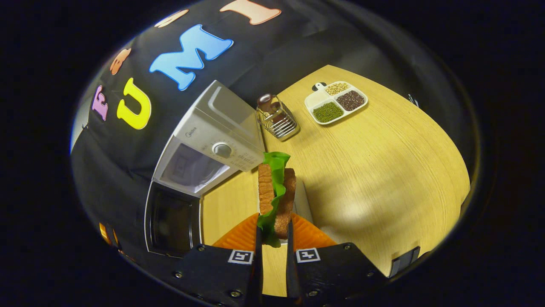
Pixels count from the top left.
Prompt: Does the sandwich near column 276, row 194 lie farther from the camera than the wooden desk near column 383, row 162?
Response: No

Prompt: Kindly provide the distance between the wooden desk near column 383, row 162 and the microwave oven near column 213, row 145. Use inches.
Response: Around 13.8 inches.

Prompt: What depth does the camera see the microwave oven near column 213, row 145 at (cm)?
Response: Its depth is about 28.5 centimeters.

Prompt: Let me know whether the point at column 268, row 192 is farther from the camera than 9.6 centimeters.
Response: Yes

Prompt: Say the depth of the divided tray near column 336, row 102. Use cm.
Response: Its depth is about 29.3 centimeters.

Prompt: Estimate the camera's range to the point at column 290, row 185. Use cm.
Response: It's roughly 13.5 centimeters from the lens.

